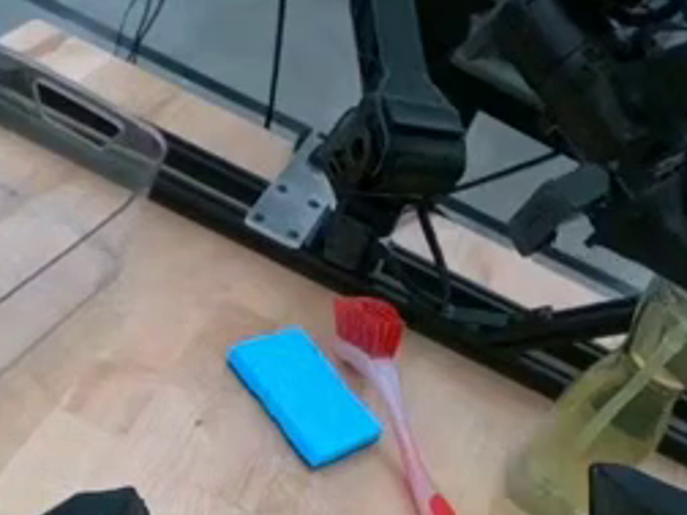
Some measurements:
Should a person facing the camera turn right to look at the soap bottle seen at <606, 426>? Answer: no
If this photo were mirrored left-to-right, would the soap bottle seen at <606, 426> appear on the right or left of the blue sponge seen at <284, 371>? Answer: left
